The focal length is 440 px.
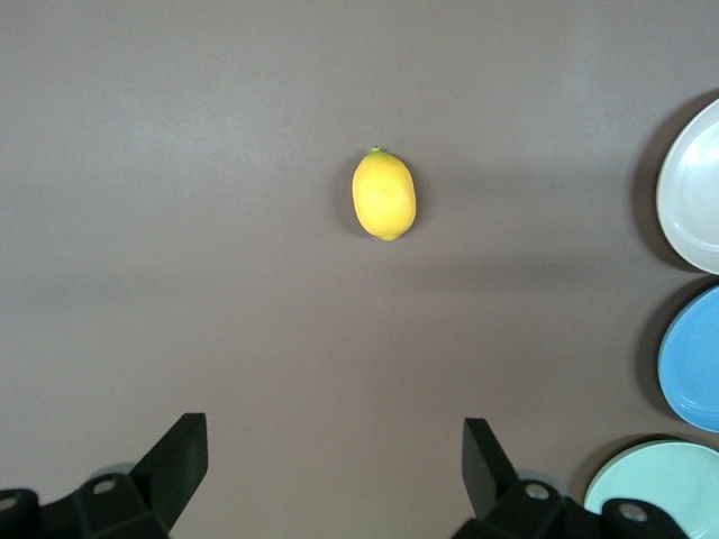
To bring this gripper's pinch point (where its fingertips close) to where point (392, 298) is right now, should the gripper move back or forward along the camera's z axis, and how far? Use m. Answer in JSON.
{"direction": "forward", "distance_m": 0.339}

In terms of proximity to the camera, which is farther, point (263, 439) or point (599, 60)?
point (263, 439)

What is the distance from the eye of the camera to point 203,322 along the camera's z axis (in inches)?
20.18

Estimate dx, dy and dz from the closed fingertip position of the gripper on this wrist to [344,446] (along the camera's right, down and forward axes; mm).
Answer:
(-14, 158, 391)

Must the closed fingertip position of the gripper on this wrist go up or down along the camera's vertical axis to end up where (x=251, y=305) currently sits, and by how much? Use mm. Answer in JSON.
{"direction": "up", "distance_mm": 25}

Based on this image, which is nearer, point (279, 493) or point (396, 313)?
point (396, 313)

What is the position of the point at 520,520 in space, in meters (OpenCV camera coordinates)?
(0.035, 0.054, 0.095)

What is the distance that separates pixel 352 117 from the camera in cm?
45.3

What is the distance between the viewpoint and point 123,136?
0.458 m

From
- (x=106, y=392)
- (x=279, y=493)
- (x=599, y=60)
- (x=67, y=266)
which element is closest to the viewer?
(x=599, y=60)

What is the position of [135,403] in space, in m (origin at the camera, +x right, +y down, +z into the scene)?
(-0.285, 0.162, 0.541)

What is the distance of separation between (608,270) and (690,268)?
0.307 ft

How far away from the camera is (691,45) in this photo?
43.2 centimetres

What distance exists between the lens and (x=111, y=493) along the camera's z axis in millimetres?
103

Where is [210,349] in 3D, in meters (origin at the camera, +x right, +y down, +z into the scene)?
(-0.183, 0.091, 0.521)

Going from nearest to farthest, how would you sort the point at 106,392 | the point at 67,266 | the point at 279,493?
1. the point at 67,266
2. the point at 106,392
3. the point at 279,493

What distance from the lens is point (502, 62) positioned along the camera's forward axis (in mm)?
438

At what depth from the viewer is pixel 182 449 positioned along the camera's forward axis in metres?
0.131

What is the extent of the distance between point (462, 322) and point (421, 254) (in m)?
0.096

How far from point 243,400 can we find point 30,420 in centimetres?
27.5

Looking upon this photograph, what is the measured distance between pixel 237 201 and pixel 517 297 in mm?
334

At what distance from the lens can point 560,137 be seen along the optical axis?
1.497 feet

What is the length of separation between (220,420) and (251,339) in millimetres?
120

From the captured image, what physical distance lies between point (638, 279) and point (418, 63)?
345mm

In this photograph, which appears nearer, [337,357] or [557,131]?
[557,131]

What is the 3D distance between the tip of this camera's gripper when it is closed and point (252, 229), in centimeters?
35.7

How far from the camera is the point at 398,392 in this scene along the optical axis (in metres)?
0.535
